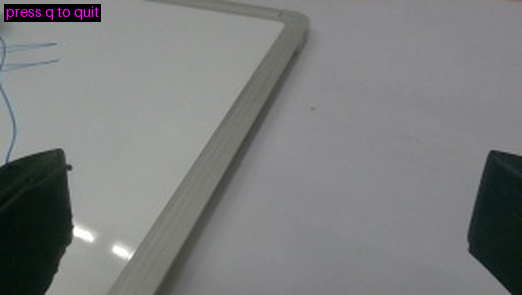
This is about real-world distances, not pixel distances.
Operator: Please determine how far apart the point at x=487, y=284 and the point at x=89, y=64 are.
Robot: 0.25 m
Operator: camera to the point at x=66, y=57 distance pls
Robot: 0.27 m
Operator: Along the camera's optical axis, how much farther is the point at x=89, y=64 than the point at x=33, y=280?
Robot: 0.20 m
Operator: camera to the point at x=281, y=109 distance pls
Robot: 0.24 m
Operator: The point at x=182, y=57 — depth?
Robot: 0.28 m
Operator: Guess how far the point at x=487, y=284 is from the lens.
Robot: 0.17 m
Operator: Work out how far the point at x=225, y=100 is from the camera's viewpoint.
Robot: 0.24 m
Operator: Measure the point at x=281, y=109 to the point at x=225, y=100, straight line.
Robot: 0.03 m
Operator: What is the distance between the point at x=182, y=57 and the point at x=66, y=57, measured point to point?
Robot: 0.08 m
